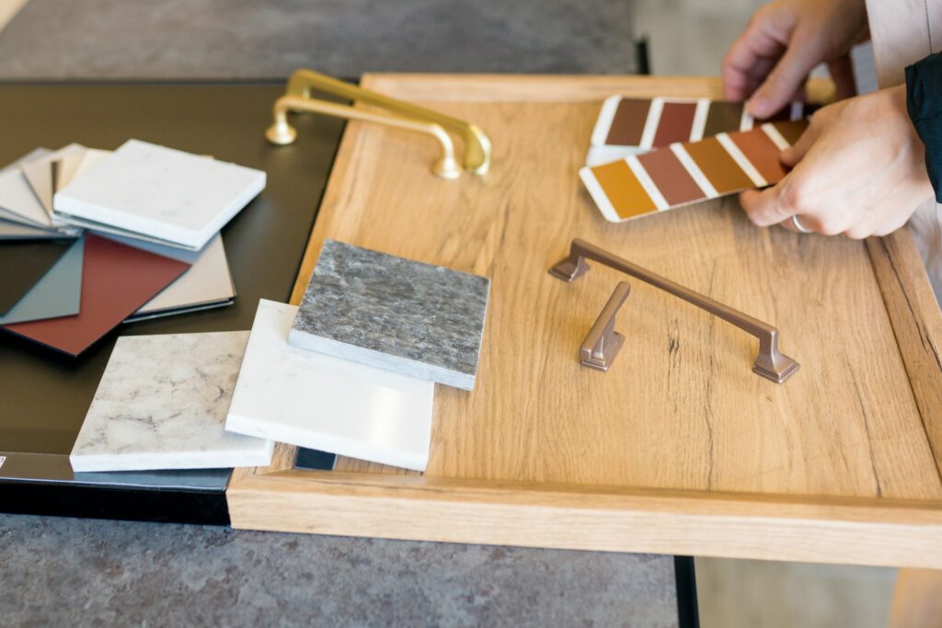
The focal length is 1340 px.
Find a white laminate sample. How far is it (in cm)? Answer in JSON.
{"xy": [160, 194], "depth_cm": 87.5}
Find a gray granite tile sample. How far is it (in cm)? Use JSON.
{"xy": [167, 406], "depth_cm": 74.2}
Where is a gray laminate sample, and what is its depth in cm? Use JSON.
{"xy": [394, 314], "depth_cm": 77.7}
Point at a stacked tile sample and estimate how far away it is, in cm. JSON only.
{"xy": [327, 399], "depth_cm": 73.6}
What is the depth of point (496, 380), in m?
0.784
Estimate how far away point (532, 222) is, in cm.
91.4
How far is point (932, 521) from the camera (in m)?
0.697
